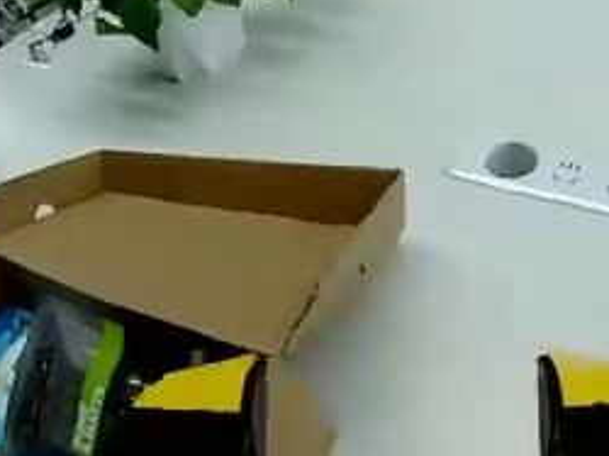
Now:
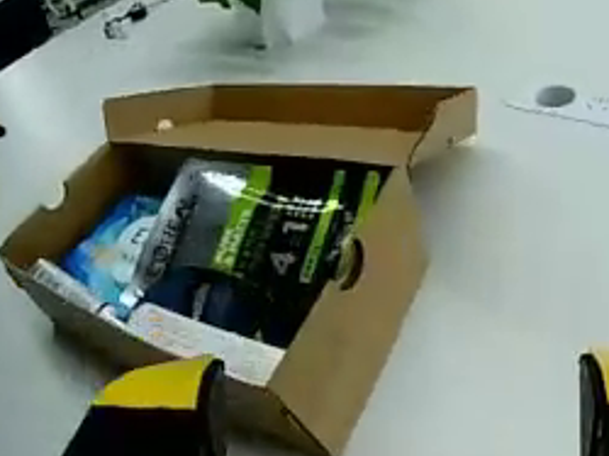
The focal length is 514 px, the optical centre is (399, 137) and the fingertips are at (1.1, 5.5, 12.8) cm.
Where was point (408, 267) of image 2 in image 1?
[313, 443]
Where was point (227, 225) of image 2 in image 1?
[82, 400]
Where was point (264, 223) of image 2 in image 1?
[122, 397]
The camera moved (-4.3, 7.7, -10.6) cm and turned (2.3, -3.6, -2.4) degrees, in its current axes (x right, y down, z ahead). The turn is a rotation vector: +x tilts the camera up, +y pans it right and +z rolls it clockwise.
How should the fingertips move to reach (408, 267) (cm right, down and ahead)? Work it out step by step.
In image 1: (313, 443)
Lens distortion: too large to triangulate
Depth by eye ~ 30.9 cm
Right of the camera = (x - centre x) * depth / focal length = (408 - 399) * 30.9 / 514 = 0.5 cm
Down from the camera = (y - centre y) * depth / focal length = (267 - 137) * 30.9 / 514 = 7.8 cm
From the fingertips = (right, down, depth) - fingertips = (0.5, 7.8, 30.9) - (1.1, 5.5, 12.8) = (-0.6, 2.3, 18.1) cm
Would the fingertips close on that exact spot? no
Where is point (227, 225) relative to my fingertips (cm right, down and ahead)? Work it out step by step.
In image 1: (82, 400)
Lens distortion: too large to triangulate
Depth by eye ~ 30.5 cm
Right of the camera ~ -10.7 cm
Down from the camera ~ 5.5 cm
From the fingertips = (right, down, depth) - fingertips = (-10.7, 5.5, 30.5) - (1.1, 5.5, 12.8) = (-11.8, 0.0, 17.7) cm
Would the fingertips close on that exact spot? no
